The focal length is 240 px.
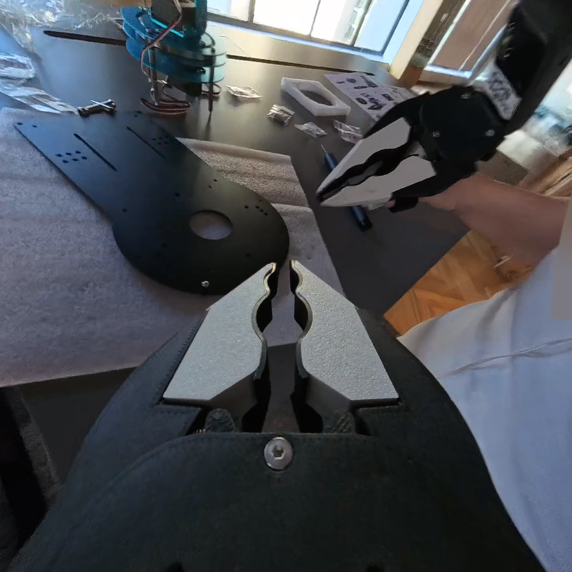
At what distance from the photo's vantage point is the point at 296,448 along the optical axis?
0.167 feet

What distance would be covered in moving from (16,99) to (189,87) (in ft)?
0.616

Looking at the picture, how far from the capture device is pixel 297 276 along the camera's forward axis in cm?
11.9

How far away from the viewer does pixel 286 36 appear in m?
3.675

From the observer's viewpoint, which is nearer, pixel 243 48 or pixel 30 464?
pixel 30 464

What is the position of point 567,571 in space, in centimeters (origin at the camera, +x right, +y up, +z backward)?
(14.1, -14.3, -12.0)

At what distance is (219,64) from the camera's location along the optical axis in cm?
31.2

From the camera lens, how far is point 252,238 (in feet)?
0.792

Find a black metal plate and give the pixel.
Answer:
(161,198)

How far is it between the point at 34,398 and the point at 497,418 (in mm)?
322

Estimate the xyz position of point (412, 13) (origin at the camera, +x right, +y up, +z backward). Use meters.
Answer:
(2.423, 5.238, -4.609)

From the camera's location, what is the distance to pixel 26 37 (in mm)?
300

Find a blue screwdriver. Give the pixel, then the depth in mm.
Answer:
[356,213], 326 mm

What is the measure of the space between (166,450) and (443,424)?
6.4cm

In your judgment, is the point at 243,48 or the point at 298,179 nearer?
the point at 298,179

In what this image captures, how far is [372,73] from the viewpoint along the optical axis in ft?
2.755

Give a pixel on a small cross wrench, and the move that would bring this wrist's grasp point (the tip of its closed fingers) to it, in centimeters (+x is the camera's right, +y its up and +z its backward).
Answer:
(96,106), offset (-22.1, 19.5, -12.7)

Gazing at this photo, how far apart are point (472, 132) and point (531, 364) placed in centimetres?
20.1

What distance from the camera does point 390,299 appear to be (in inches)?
10.66

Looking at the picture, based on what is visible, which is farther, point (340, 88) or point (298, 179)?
point (340, 88)
